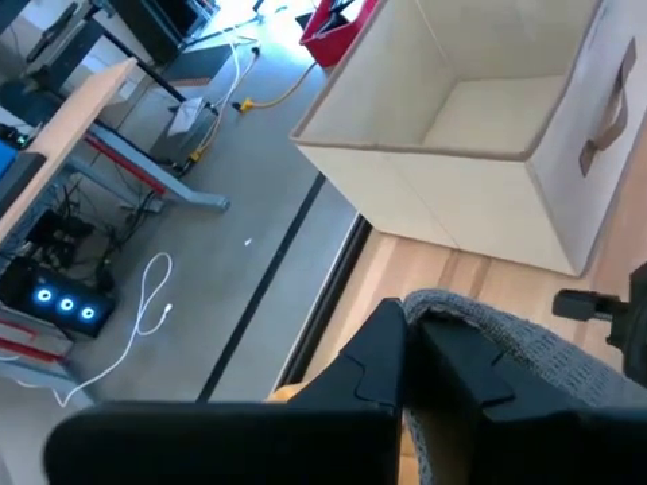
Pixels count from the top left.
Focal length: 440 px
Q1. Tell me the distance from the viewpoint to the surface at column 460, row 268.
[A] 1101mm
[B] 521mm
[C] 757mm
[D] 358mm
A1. B

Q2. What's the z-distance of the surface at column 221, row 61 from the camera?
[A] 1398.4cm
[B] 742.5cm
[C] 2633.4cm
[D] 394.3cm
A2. D

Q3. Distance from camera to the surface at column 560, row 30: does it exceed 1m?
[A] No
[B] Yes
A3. A

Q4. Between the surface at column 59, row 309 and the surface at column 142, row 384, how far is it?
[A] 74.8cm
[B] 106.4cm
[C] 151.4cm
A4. A

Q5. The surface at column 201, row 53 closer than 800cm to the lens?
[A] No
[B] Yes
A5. B

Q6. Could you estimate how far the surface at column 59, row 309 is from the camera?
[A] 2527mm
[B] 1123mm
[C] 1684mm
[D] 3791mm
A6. A

